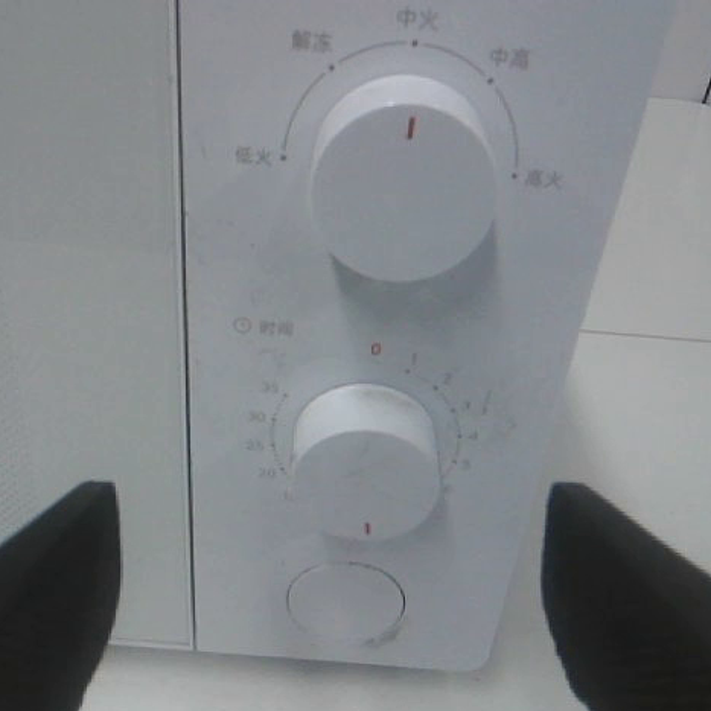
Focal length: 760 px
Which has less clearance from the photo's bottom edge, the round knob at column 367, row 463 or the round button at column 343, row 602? the round button
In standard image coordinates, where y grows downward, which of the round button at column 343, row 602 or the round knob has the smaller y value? the round knob
